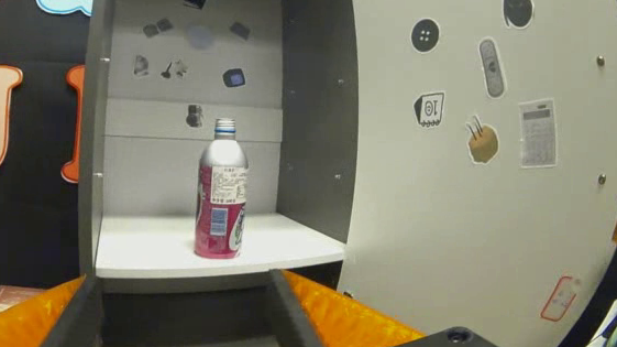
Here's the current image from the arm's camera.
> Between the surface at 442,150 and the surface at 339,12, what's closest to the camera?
the surface at 442,150
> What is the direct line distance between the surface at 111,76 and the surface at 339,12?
0.424 metres
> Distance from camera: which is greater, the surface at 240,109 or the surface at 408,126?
the surface at 240,109
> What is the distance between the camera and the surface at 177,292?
0.638 metres
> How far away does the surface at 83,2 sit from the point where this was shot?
0.615 metres
